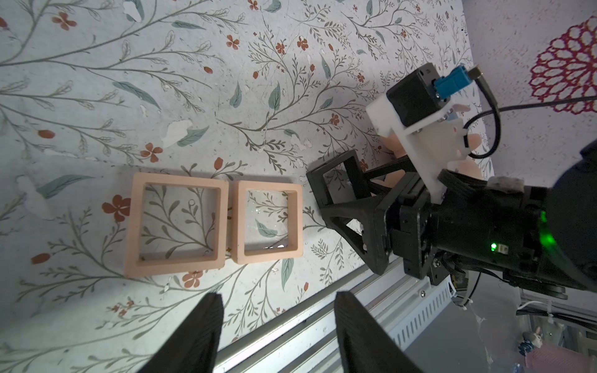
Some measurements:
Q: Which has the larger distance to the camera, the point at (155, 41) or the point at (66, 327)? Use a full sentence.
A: For the point at (155, 41) versus the point at (66, 327), the deeper object is the point at (155, 41).
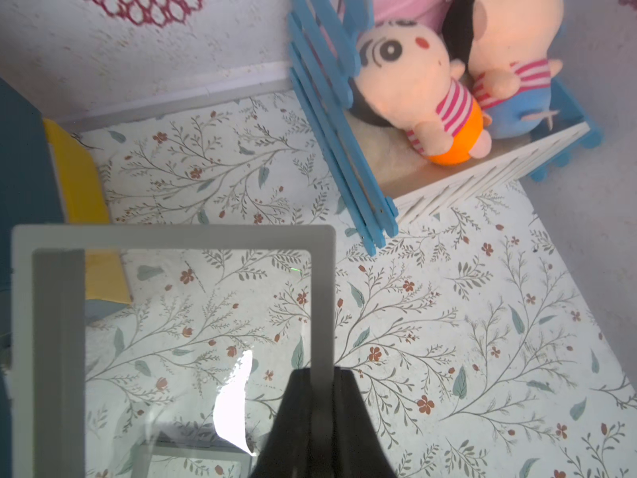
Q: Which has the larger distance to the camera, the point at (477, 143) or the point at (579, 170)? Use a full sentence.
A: For the point at (477, 143) versus the point at (579, 170), the deeper object is the point at (579, 170).
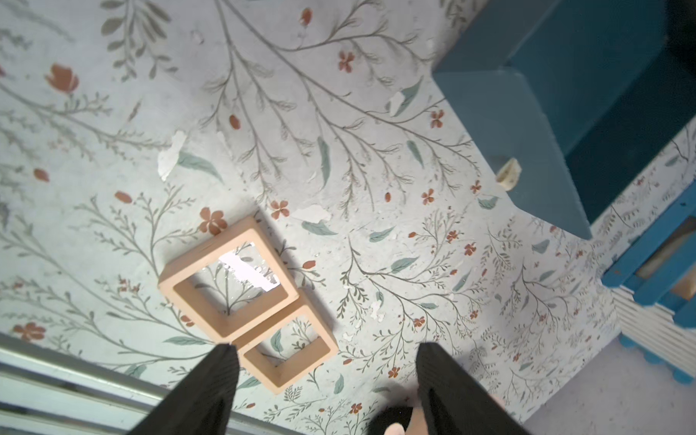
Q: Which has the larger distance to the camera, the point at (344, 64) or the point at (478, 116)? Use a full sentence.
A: For the point at (344, 64) versus the point at (478, 116), the deeper object is the point at (478, 116).
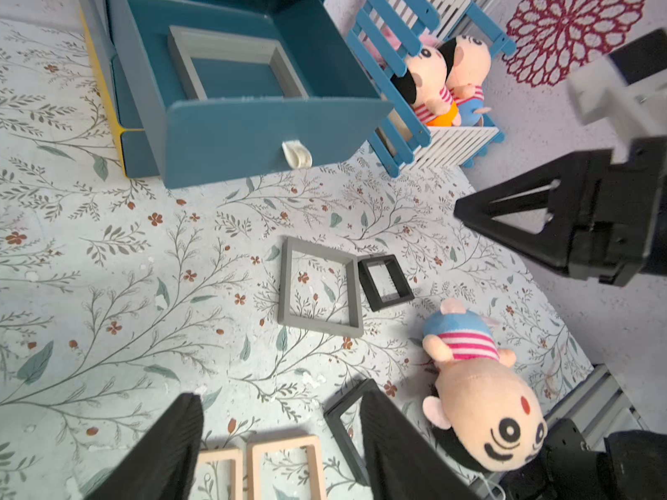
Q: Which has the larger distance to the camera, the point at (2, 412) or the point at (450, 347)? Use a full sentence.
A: For the point at (2, 412) versus the point at (450, 347), the deeper object is the point at (450, 347).
